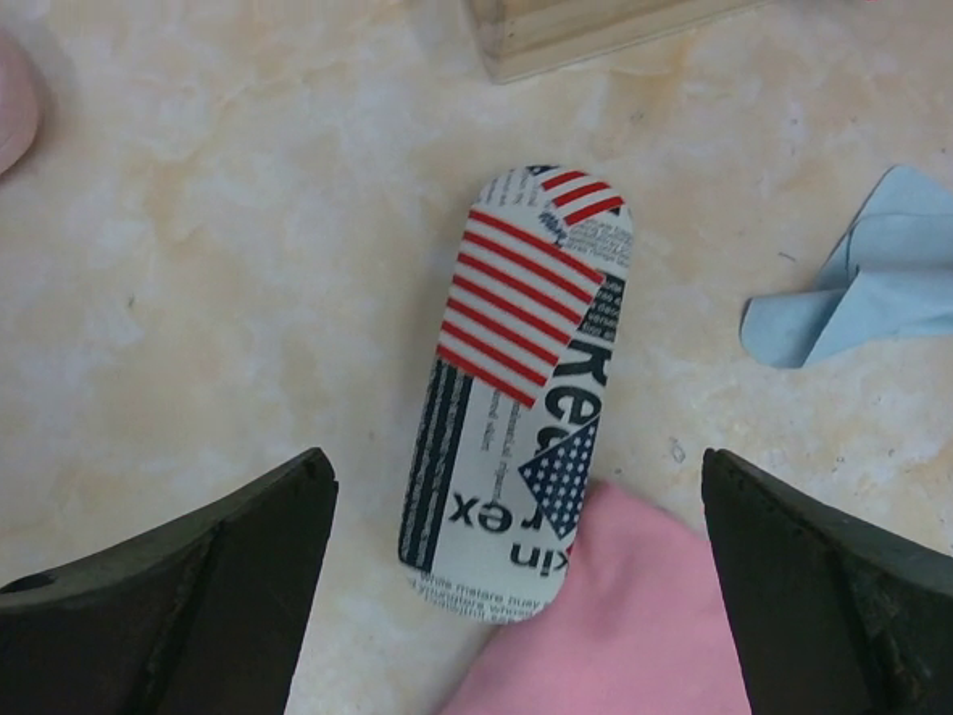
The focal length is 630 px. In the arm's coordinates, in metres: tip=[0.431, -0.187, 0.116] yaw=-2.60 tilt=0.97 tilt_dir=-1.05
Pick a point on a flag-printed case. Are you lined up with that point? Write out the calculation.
Flag-printed case: at (536, 289)
Where the gripper would land if it went straight down: (514, 463)
Offset right in the picture ~ 0.008 m
Offset up in the picture ~ 0.057 m
Picture right, in the arm's axes = (cos(yaw), sin(yaw)) = (cos(-2.60), sin(-2.60)) = (-0.857, -0.516)
Picture up, in the arm's axes = (-sin(yaw), cos(yaw)) = (0.516, -0.857)
Move = offset right * picture right + offset up * picture up = 0.008 * (-0.857, -0.516) + 0.057 * (0.516, -0.857) = (0.023, -0.053) m
Target = tip + move = (0.431, -0.187) + (0.023, -0.053) = (0.454, -0.240) m
Distance to move = sqrt(0.023**2 + (-0.053)**2) = 0.058 m
Lined up (within 0.02 m)? 0.058 >= 0.02, so no
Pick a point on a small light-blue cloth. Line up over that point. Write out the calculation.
Small light-blue cloth: at (923, 265)
Where the gripper would land if it went straight down: (514, 463)
Offset right in the picture ~ 0.163 m
Offset up in the picture ~ 0.077 m
Picture right, in the arm's axes = (cos(yaw), sin(yaw)) = (cos(-2.60), sin(-2.60)) = (-0.857, -0.516)
Picture up, in the arm's axes = (-sin(yaw), cos(yaw)) = (0.516, -0.857)
Move = offset right * picture right + offset up * picture up = 0.163 * (-0.857, -0.516) + 0.077 * (0.516, -0.857) = (-0.100, -0.150) m
Target = tip + move = (0.431, -0.187) + (-0.100, -0.150) = (0.331, -0.337) m
Distance to move = sqrt((-0.100)**2 + (-0.150)**2) = 0.180 m
Lined up before moving (within 0.02 m)? 0.180 >= 0.02, so no
